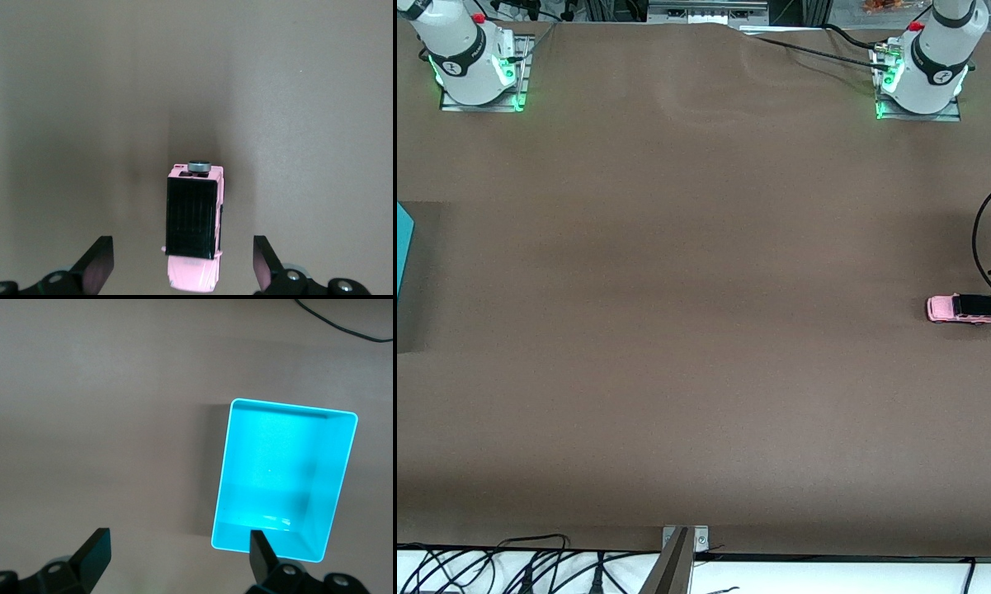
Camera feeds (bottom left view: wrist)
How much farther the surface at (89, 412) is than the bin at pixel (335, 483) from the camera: 9.6 cm.
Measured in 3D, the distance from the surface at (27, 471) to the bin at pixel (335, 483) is 70.2 cm.
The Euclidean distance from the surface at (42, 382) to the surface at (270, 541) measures 63.0 cm.
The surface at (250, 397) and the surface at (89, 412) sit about 36.9 cm from each other.
